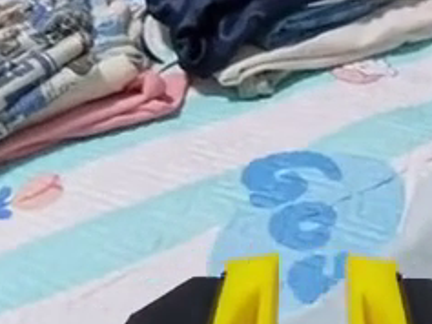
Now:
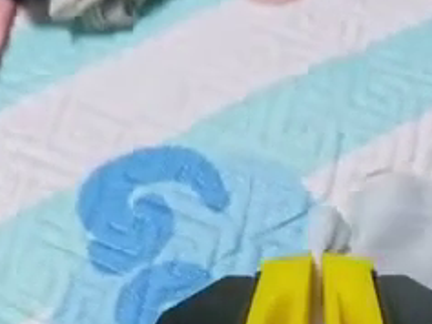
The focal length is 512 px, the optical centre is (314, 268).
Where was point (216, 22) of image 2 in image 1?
[324, 94]
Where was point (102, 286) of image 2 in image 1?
[259, 215]
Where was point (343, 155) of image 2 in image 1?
[414, 150]
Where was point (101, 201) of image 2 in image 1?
[257, 175]
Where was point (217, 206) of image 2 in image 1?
[335, 177]
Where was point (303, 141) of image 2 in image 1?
[386, 146]
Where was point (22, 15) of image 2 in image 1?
[193, 89]
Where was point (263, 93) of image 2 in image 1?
[359, 125]
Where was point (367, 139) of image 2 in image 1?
[426, 144]
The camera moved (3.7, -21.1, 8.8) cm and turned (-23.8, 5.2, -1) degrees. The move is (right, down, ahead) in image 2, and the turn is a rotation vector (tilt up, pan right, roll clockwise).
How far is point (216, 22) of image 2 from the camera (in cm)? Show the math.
Match in image 1: (324, 94)
Lens distortion: too large to triangulate
Depth by eye ≈ 30.4 cm
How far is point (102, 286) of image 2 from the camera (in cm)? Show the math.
Match in image 1: (259, 215)
Lens distortion: too large to triangulate
Depth by eye ≈ 25.9 cm
